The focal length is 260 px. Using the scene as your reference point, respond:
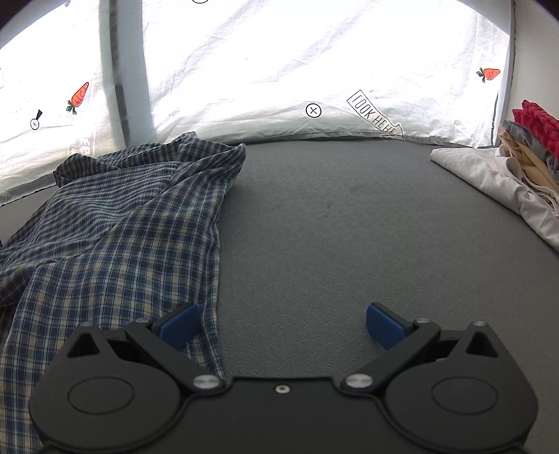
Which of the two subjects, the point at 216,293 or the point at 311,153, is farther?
the point at 311,153

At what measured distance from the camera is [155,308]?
136 mm

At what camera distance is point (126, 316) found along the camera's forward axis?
120mm

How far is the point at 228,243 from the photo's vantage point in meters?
0.210

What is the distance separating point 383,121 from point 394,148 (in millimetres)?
84

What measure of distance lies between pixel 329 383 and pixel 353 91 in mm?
500

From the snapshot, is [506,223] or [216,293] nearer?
[216,293]

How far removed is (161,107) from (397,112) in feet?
1.468

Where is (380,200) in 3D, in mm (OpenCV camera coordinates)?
(104, -46, 268)

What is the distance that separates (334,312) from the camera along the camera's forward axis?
157mm

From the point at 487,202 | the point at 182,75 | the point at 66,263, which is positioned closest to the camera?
the point at 66,263

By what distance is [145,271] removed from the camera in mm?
148

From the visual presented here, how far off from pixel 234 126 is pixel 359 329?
39.2cm

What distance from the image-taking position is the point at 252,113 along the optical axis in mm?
415

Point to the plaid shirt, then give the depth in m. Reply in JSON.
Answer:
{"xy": [115, 227], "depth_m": 0.161}

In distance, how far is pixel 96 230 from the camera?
0.161m

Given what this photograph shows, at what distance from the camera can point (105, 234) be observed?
156 mm

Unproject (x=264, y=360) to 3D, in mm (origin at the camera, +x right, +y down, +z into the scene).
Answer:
(-11, 64, 131)
